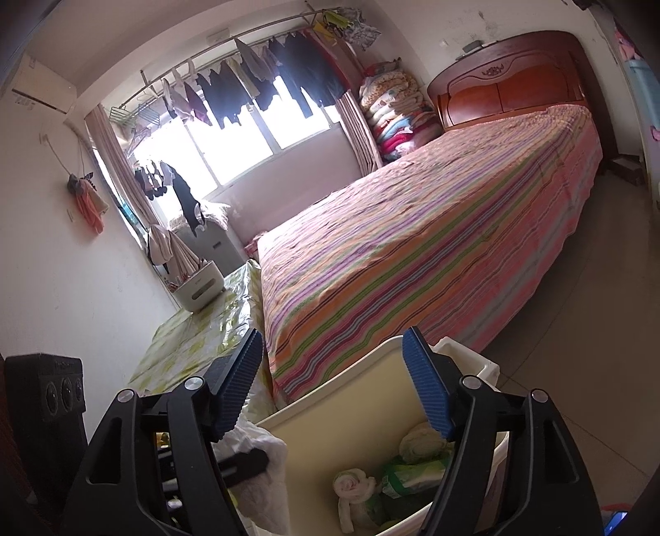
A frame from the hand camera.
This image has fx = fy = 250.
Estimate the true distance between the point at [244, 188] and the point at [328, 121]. I'd say 1.31 m.
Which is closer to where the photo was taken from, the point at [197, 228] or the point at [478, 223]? The point at [478, 223] is in front.
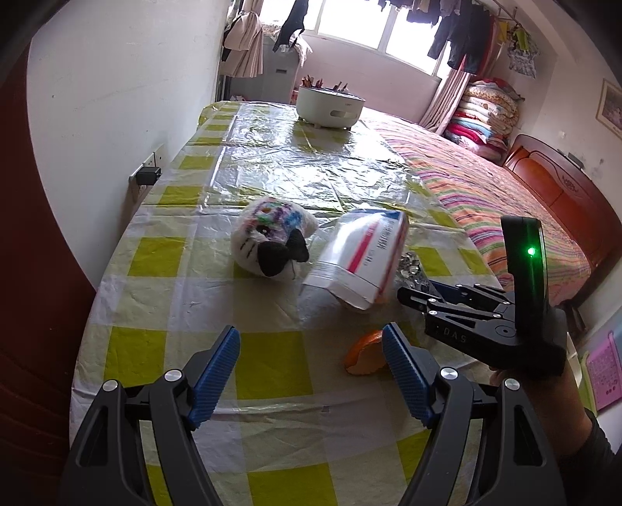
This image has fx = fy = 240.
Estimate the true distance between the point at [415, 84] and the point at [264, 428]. I'd say 3.25 m.
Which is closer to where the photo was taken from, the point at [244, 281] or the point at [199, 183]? The point at [244, 281] is in front.
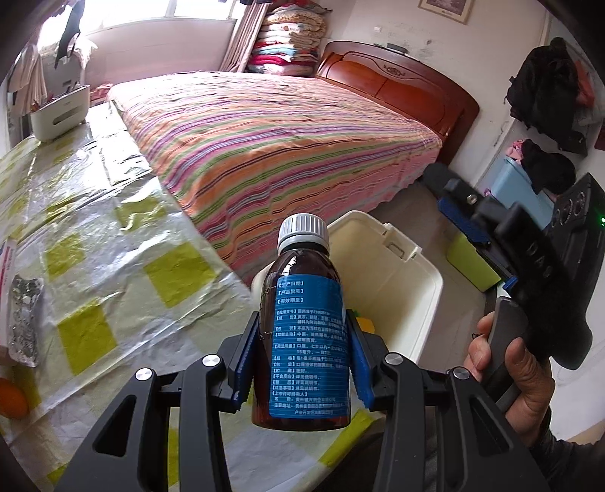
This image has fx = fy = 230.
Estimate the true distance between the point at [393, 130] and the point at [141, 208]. I'd say 1.14 m.
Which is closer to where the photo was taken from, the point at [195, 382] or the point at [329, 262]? The point at [195, 382] is in front.
